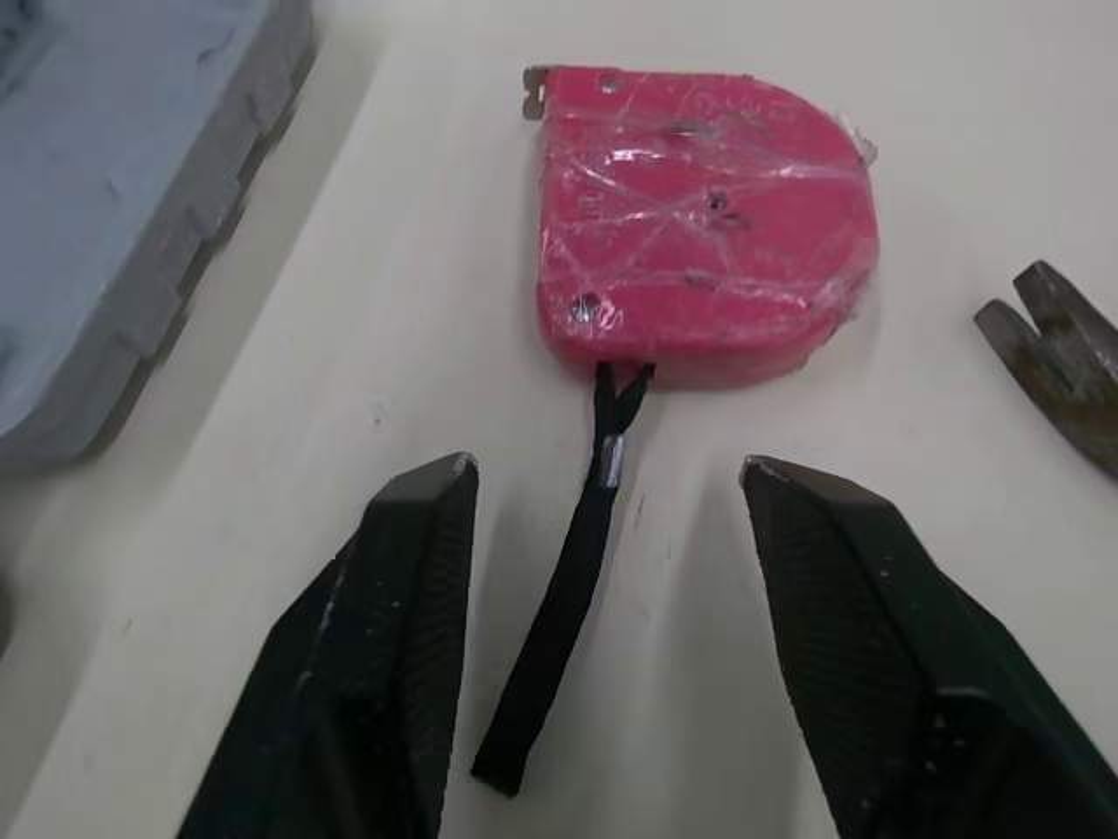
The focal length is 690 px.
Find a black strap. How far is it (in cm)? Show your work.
Pixel: (537, 673)
Endpoints: (498, 791), (624, 389)
Span in the image = √((624 − 498)² + (791 − 389)²) = 421 px
Real span ≈ 6.6 cm
Depth = focal length × real span ÷ span in the image = 690 × 6.6 ÷ 421 = 10.8 cm
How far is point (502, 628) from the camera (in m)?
0.11
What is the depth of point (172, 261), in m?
0.12
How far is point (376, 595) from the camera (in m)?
0.07
